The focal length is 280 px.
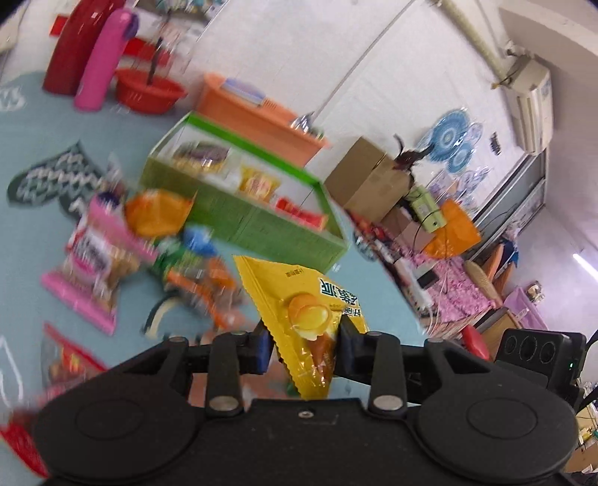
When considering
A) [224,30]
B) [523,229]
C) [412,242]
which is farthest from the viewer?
[523,229]

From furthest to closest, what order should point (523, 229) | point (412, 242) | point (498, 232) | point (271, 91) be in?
point (523, 229) → point (498, 232) → point (412, 242) → point (271, 91)

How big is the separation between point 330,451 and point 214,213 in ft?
0.917

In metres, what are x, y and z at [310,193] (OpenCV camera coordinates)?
(0.008, -0.117, 0.509)

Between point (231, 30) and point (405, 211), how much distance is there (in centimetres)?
88.0

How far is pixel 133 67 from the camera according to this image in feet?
1.330

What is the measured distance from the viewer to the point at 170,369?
7.1 centimetres

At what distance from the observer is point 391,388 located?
6.5 centimetres

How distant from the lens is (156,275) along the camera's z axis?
0.743 ft

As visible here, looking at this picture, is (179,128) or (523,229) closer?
(179,128)

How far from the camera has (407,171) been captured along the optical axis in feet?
2.914

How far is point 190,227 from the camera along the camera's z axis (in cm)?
26.7

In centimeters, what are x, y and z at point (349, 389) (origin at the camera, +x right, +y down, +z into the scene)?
(4.6, 14.1, 27.0)

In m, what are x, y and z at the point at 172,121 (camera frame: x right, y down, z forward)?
(-0.278, -0.280, 0.481)

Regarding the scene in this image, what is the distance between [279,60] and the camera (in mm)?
593

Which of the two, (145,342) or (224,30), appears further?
(224,30)

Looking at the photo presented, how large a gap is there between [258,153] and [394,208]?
743 millimetres

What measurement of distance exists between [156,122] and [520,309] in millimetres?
2919

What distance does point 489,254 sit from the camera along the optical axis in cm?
248.7

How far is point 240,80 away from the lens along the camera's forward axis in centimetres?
59.8

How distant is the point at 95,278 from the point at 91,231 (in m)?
0.034

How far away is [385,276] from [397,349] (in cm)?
47.6
